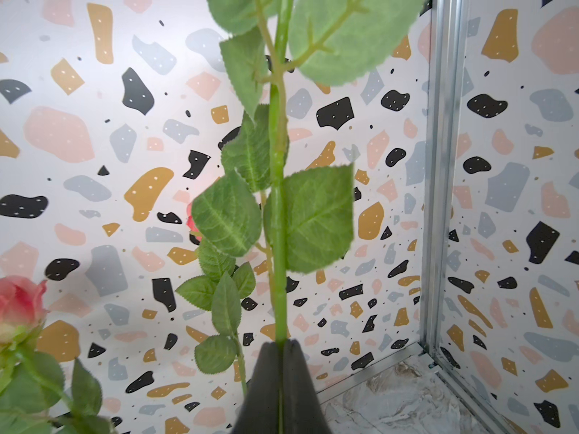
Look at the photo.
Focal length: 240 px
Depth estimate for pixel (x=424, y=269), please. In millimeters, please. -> It's roughly 519mm from the lens.
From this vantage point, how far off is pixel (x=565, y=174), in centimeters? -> Depth: 30.1cm.
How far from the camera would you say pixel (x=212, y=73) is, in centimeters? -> Maybe 28.9cm.
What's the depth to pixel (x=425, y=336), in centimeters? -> Estimated at 58.6cm.
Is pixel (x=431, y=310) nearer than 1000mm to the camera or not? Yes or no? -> Yes.
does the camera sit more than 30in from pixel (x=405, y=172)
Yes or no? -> No.
